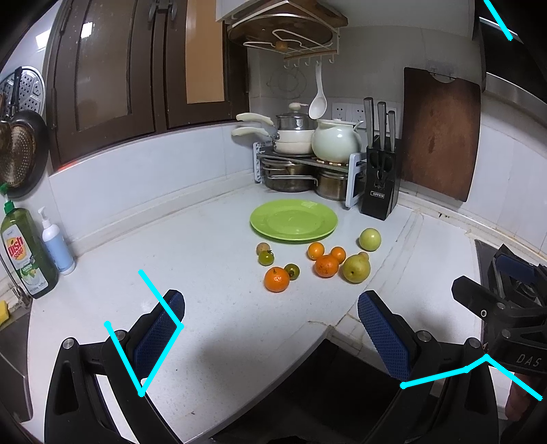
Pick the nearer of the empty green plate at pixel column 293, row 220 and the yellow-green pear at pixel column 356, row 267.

The yellow-green pear.

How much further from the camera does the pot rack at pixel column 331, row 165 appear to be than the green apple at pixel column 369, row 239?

16.9 centimetres.

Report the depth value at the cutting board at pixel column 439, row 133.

42.9 centimetres.

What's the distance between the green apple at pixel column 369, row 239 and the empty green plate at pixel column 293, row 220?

20.7 centimetres.

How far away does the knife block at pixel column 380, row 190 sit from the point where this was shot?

52.1 centimetres.

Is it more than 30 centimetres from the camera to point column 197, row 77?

Yes.

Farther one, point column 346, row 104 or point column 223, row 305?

Point column 346, row 104.

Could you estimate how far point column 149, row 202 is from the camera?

56.7 centimetres.

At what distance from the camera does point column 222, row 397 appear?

18.5 centimetres.

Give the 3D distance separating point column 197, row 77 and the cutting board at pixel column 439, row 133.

82.9 centimetres.

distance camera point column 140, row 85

44.1 centimetres.

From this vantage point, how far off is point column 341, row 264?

39.0 centimetres.

